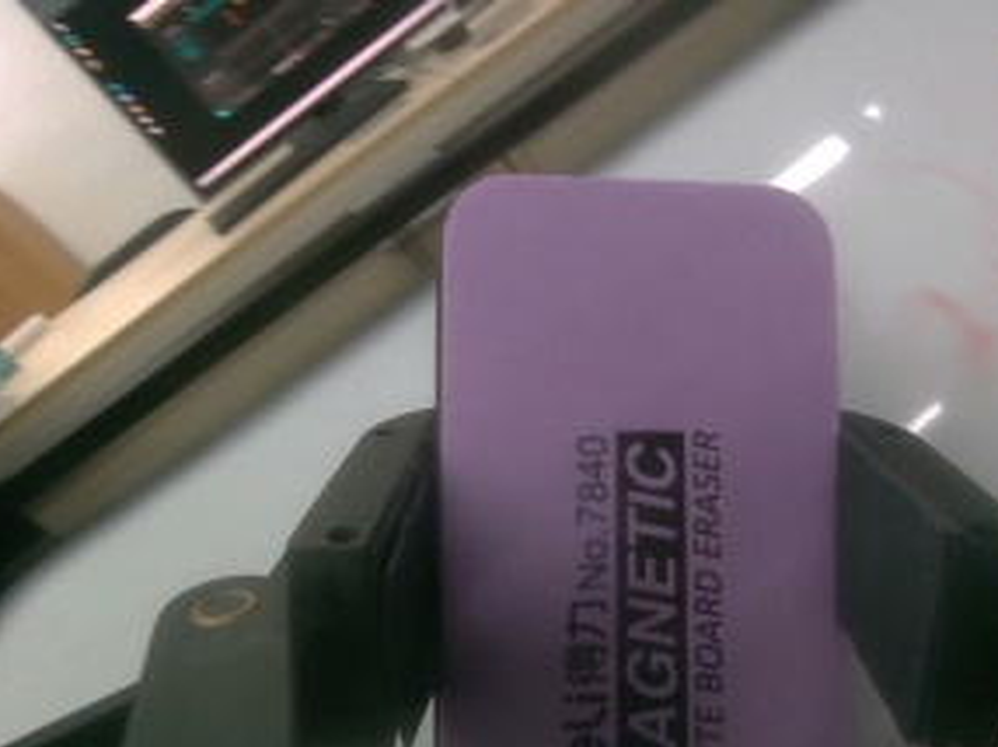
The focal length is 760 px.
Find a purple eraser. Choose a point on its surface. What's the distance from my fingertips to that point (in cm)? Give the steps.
Where the fingertips would meet: at (623, 469), depth ≈ 11.4 cm
Purple eraser: at (643, 689), depth ≈ 9.0 cm
Forward = object depth - fingertip depth = 9.0 - 11.4 = -2.4 cm
Right of the fingertips ≈ 0.1 cm
Down from the fingertips ≈ 2.5 cm
Straight-line distance = √(forward² + right² + down²) = √((-2.4)² + 0.1² + 2.5²) = 3.5 cm
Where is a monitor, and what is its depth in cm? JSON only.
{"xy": [218, 71], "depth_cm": 150.9}
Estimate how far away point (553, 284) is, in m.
0.091
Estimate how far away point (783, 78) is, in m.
0.125
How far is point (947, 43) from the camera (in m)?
0.123
